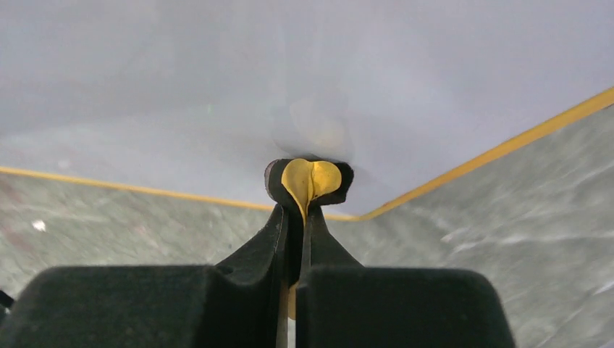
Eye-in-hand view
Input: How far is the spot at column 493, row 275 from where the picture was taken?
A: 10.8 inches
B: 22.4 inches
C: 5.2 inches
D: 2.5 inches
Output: A: 10.8 inches
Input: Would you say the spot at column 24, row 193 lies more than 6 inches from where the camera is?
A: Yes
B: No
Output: A: Yes
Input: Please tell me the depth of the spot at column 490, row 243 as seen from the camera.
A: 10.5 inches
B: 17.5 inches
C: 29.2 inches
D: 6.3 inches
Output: A: 10.5 inches
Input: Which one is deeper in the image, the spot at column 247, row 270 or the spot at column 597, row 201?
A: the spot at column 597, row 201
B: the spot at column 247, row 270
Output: A: the spot at column 597, row 201
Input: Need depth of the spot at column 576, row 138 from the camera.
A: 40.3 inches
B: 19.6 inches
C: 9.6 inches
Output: C: 9.6 inches
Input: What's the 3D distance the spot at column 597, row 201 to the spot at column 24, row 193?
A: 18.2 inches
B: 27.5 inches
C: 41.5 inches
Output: A: 18.2 inches
